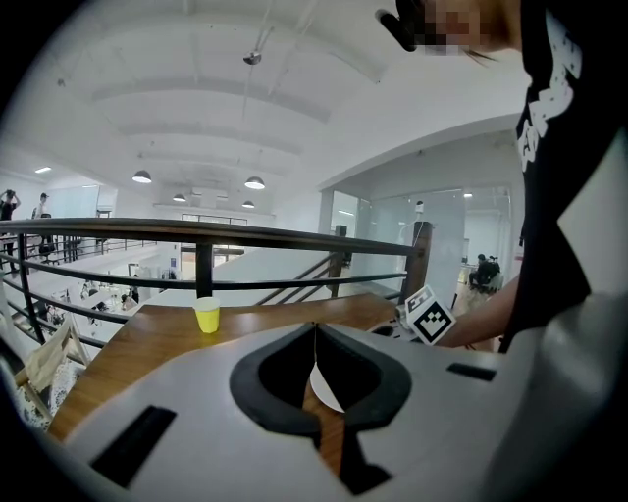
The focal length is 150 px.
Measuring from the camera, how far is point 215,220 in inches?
214.99

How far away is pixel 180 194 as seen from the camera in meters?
4.11

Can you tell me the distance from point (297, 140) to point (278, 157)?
86.5 cm

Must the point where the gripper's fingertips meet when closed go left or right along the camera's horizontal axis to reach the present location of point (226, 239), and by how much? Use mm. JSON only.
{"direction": "left", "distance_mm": 320}

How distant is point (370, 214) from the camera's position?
13.553ft

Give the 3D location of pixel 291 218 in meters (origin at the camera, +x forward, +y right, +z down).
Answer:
(4.551, -0.655, -0.945)

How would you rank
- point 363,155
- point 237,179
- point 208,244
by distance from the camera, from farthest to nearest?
1. point 237,179
2. point 363,155
3. point 208,244

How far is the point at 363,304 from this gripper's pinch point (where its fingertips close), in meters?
0.57

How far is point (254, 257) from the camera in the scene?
197.3 cm

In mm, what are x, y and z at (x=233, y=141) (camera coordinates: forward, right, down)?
(3058, -2063, -2765)

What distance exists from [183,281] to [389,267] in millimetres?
3719

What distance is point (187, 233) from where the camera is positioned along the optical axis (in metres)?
0.42

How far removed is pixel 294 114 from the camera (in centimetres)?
245.9

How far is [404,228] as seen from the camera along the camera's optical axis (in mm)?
3137

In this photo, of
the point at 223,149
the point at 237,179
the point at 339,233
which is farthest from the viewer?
the point at 237,179

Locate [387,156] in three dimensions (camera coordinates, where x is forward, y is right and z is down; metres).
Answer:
(1.601, 0.954, -1.182)

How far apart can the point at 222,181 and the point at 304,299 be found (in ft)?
16.73

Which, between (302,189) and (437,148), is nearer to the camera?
(437,148)

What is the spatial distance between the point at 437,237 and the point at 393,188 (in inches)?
60.25

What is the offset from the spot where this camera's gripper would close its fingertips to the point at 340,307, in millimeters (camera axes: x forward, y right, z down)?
(449, 104, 183)

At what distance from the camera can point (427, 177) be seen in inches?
95.70

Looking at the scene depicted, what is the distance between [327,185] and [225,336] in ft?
10.25

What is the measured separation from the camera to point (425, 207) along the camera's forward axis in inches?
106.64

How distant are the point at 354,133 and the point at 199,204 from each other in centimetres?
590.4

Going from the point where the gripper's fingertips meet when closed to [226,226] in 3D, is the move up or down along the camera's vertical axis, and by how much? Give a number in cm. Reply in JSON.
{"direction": "up", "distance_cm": 12.9}

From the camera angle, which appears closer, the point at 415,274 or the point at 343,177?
the point at 415,274
